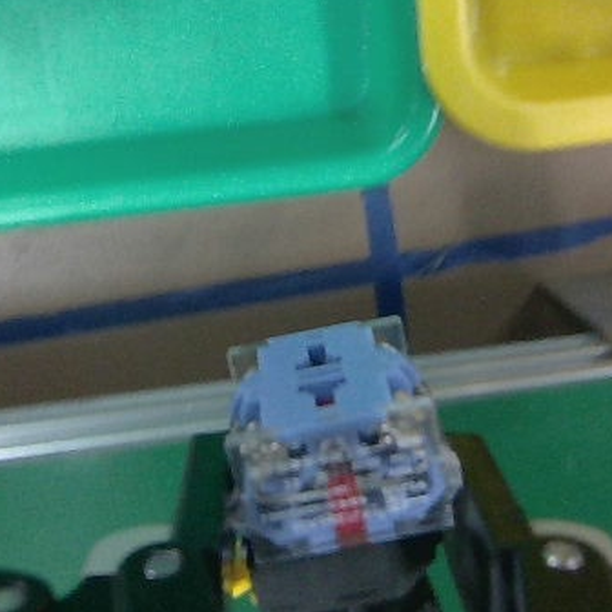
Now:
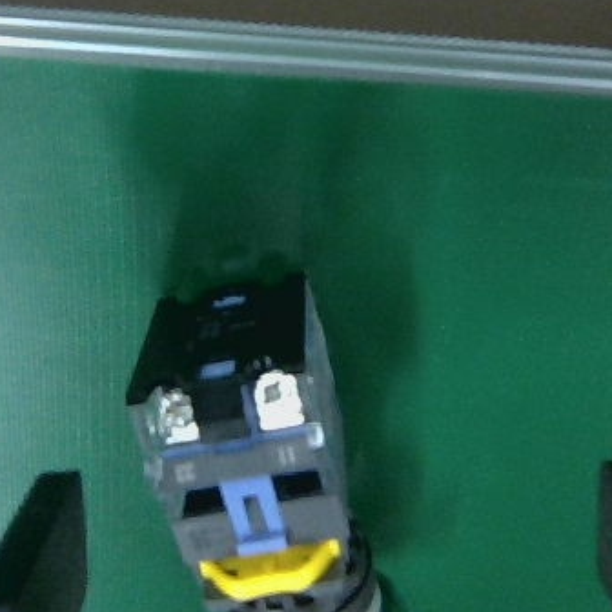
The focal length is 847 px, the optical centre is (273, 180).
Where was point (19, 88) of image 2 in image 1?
out of view
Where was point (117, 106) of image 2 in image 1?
out of view
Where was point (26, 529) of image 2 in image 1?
on the gripper
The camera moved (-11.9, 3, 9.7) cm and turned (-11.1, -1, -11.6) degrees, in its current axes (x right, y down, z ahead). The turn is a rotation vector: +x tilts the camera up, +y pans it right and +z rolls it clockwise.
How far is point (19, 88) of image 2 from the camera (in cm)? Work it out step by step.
Match in image 1: out of view, so can't triangulate
Estimated depth ~ 14.3 cm
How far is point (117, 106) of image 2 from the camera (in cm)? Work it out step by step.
Match in image 1: out of view, so can't triangulate
Estimated depth ~ 14.4 cm
